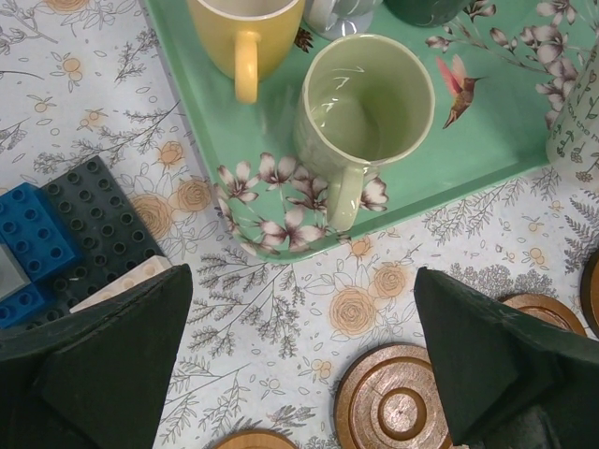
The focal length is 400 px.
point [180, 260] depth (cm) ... 32.0
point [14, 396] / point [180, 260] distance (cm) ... 26.4
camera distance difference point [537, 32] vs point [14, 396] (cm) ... 32.3
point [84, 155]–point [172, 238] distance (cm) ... 9.5
